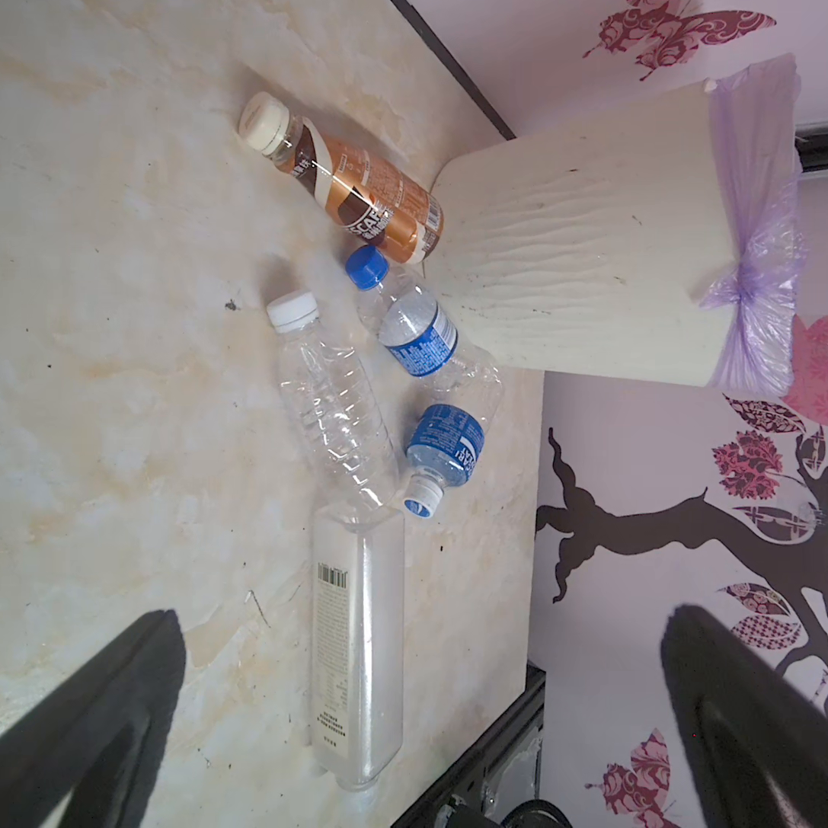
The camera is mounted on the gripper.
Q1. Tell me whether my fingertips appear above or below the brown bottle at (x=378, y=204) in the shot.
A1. Below.

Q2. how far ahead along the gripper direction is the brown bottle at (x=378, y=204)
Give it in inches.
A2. 12.2in.

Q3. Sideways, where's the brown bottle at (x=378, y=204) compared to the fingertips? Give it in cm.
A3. 2.5cm left.

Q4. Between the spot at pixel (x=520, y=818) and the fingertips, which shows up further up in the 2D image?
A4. The fingertips.

